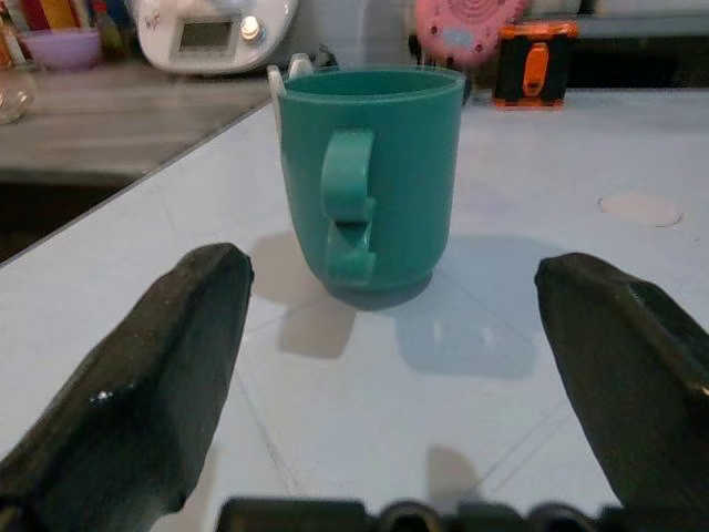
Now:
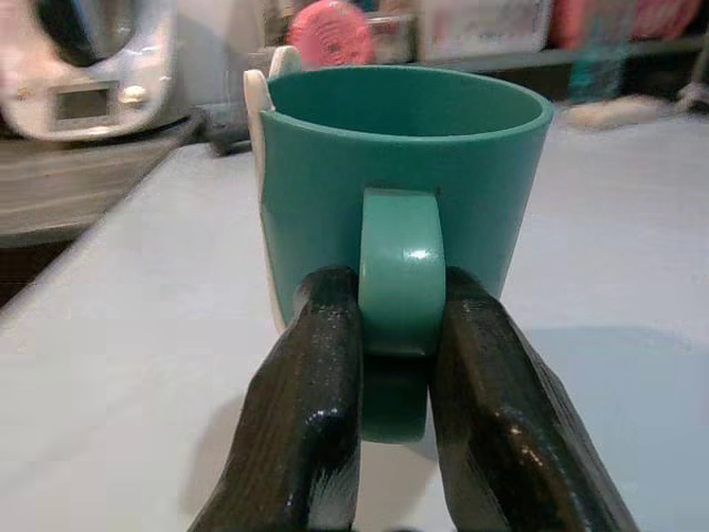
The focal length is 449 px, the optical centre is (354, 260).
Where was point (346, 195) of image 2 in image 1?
moved
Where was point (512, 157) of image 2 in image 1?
on the gripper
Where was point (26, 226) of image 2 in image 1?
[95, 163]
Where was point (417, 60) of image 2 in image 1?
[590, 11]
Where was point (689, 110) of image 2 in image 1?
out of view
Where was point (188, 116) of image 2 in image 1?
hidden
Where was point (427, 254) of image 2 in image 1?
moved
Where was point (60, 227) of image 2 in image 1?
[123, 170]
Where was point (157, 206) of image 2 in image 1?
[224, 163]
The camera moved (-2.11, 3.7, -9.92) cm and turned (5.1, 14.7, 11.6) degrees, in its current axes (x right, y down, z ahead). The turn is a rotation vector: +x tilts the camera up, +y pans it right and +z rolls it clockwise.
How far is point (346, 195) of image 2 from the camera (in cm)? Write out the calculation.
Match in image 1: it moved, so can't triangulate
Estimated depth ≈ 9.8 cm
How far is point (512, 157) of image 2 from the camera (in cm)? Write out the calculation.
Match in image 1: it moves with the camera, so can't triangulate
Estimated depth ≈ 9.8 cm
